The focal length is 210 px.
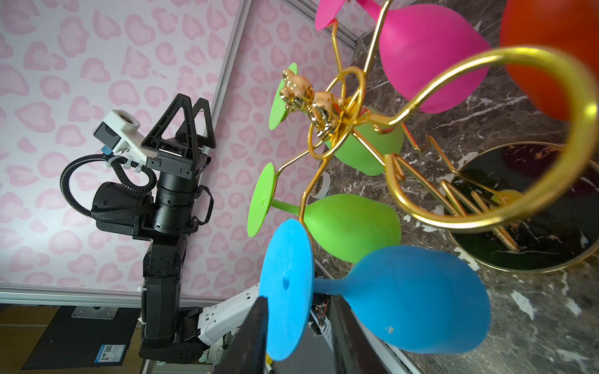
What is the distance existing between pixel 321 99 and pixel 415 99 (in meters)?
0.078

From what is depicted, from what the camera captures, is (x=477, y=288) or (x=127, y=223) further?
(x=127, y=223)

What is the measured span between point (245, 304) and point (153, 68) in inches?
26.20

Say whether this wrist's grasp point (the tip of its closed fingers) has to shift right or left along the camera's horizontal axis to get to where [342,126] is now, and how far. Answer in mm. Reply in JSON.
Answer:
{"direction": "right", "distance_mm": 34}

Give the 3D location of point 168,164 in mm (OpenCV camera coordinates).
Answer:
(-171, -29, 278)

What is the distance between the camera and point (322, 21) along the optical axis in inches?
7.59

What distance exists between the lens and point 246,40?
684mm

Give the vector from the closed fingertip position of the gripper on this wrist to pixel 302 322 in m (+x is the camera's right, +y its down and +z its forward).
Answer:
(0.003, 0.012, 0.008)

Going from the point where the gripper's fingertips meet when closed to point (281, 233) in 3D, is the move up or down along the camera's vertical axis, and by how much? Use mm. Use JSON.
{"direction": "up", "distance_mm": 19}

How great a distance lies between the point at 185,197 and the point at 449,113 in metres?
0.477

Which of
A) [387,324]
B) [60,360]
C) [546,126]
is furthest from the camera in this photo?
[60,360]

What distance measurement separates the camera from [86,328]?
688mm

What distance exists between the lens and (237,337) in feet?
0.225

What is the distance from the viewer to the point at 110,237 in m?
0.640

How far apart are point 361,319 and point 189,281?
771 millimetres

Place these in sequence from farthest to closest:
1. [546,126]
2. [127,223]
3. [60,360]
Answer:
[60,360] > [127,223] > [546,126]

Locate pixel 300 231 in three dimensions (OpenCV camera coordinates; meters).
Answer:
(0.002, 0.025, 0.128)

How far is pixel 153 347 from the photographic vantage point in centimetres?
42.5

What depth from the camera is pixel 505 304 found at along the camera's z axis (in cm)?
25.7

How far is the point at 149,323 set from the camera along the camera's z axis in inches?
15.95

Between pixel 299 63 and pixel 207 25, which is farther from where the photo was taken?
pixel 299 63

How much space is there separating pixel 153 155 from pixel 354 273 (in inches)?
11.27

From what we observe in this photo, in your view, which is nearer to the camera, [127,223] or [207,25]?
[127,223]

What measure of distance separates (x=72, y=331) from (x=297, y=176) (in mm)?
877

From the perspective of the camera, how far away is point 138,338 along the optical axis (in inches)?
29.02

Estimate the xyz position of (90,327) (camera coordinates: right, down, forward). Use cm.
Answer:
(-69.1, 43.5, 69.5)

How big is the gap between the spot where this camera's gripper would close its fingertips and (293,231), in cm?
4.9
